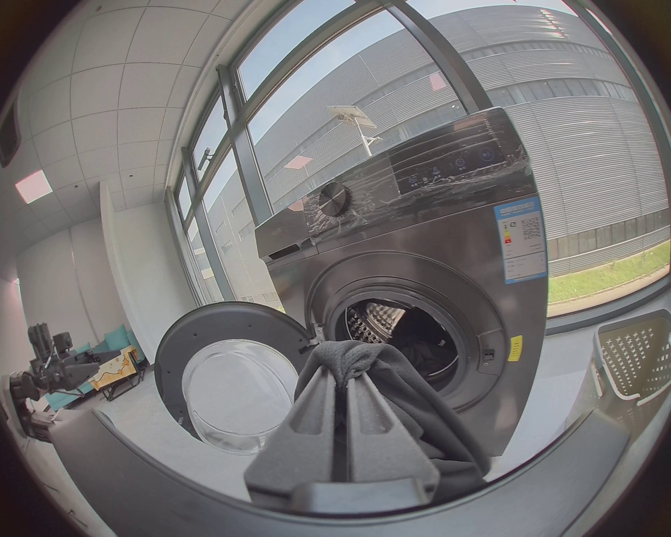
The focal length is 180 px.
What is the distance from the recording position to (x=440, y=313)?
274mm

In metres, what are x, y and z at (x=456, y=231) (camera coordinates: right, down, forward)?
(0.166, -0.050, 0.221)

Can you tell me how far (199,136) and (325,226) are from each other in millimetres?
2993

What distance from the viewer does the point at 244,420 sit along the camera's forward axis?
0.929 feet

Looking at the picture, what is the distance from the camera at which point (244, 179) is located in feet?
4.103

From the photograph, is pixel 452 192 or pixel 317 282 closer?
pixel 452 192

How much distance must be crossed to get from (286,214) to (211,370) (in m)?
0.388

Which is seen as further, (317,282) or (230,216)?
(230,216)

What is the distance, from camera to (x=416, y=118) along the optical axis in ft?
2.206

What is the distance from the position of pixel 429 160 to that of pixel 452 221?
0.090m

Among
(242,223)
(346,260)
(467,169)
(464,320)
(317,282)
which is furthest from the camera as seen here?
(242,223)

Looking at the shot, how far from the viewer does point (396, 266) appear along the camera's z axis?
0.973 ft

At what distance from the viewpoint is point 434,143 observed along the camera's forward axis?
0.200m

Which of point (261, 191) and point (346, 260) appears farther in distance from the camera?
point (261, 191)

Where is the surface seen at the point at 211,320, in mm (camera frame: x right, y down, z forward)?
(-279, 116, 347)

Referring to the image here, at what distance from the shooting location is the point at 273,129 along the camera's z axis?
1.181 metres

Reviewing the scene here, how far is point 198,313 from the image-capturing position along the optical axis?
34.1 centimetres

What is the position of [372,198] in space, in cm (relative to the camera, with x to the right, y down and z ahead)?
(5.5, -10.7, 26.7)

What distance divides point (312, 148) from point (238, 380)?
123.7 cm

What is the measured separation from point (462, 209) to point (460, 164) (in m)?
0.060

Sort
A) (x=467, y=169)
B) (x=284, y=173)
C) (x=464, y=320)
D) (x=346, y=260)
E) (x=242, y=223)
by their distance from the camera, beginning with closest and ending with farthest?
1. (x=467, y=169)
2. (x=464, y=320)
3. (x=346, y=260)
4. (x=284, y=173)
5. (x=242, y=223)

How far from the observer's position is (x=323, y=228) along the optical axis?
332 mm

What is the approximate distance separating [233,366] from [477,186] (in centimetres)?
54.0
